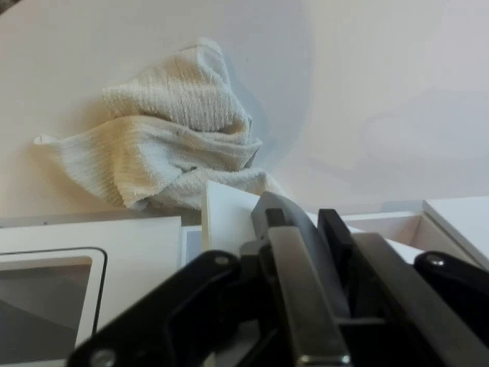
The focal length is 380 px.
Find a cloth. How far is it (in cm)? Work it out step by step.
Position in the image: (173, 143)
Edge pixels: (83, 186), (246, 113)
Apparent span = √((246 − 83)² + (186 − 113)²) = 179 px
True span ≈ 17.5 cm
Depth = focal length × true span ÷ apparent span = 380 × 17.5 ÷ 179 = 37.2 cm
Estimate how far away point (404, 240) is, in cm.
39.9
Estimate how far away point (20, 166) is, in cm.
39.5
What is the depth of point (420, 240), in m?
0.390
